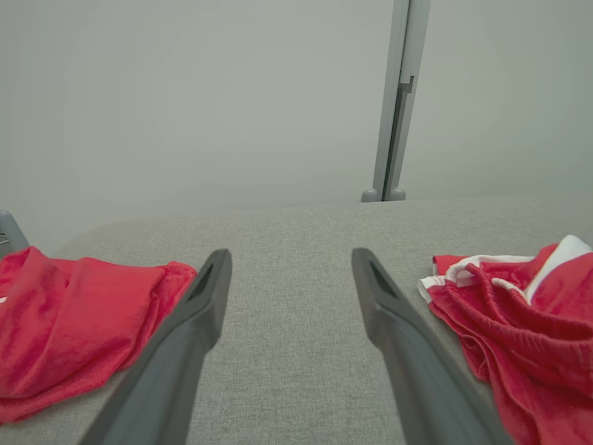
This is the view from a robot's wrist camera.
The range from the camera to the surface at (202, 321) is 7 cm.
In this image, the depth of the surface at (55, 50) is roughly 60 cm.
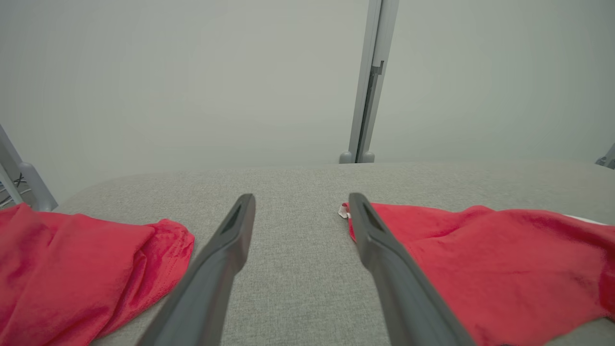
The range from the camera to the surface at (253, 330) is 17 cm.
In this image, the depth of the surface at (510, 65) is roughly 66 cm.
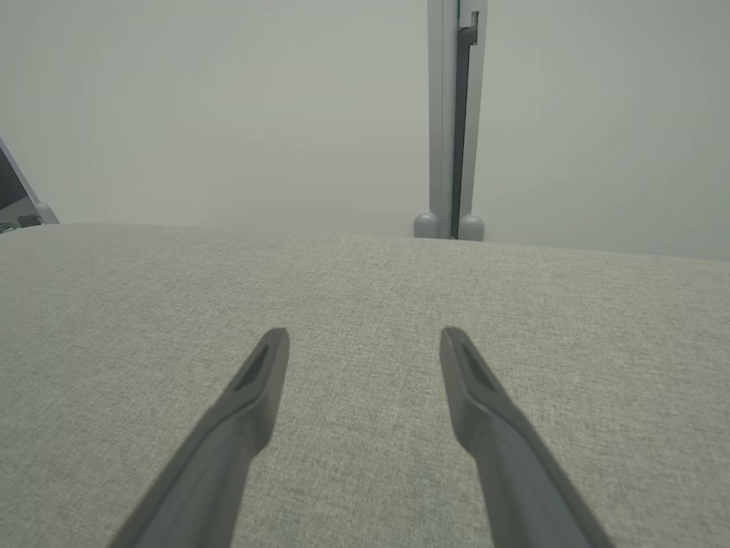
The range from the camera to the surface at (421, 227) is 65 cm.
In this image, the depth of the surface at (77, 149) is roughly 80 cm.
